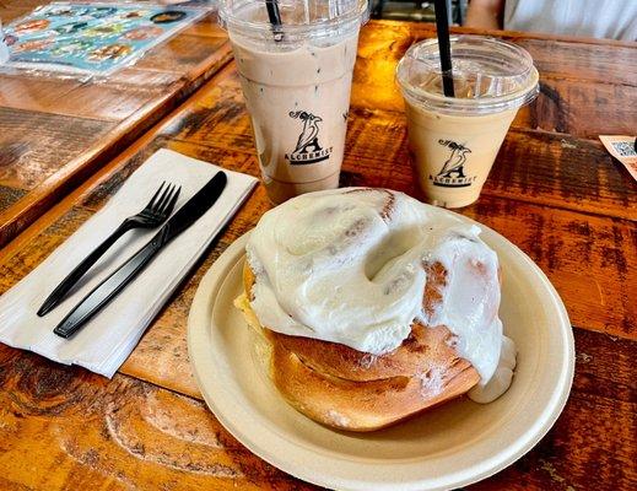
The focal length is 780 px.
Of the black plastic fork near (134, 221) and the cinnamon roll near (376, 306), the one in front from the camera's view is the cinnamon roll.
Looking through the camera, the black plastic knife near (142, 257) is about twenty inches away.
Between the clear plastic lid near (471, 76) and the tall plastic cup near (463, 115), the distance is two inches.
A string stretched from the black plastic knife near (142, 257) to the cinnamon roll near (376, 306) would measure seven inches.
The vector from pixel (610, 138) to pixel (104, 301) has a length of sixteen inches.
